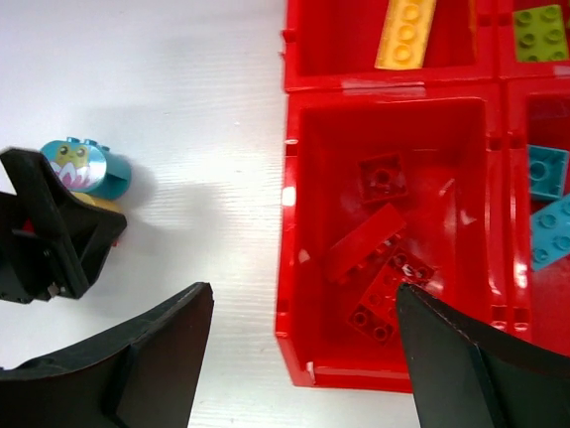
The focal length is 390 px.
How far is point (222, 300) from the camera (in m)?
0.304
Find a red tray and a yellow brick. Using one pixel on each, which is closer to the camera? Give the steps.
Red tray: at (451, 124), depth ≈ 23.5 cm
Yellow brick: at (409, 17), depth ≈ 28.7 cm
Depths: 23.5 < 28.7
Answer: red tray
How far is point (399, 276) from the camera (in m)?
0.261
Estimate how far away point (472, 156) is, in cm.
23.7
